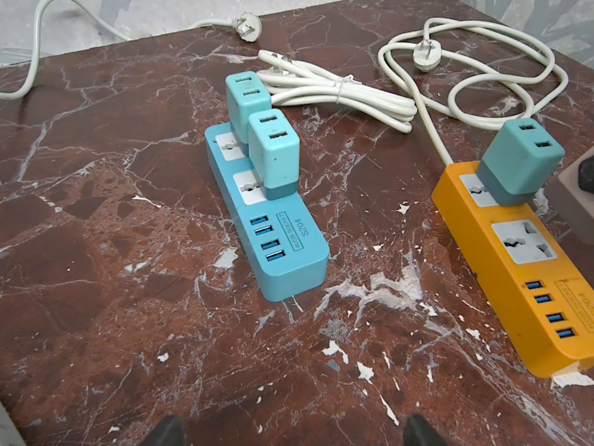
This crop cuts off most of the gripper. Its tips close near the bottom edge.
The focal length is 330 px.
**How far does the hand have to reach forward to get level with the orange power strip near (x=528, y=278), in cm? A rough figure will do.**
Close to 12cm.

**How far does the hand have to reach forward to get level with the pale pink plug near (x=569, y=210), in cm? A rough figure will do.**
Close to 12cm.

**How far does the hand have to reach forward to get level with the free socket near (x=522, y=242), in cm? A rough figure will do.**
Close to 15cm.

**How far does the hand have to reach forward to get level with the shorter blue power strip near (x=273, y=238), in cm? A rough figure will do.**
Close to 14cm.

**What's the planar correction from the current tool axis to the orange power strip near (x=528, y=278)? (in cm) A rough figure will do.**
Go 16cm to the right and 3cm down.

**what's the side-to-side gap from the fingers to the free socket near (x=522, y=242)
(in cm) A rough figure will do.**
My estimate is 17cm to the right.

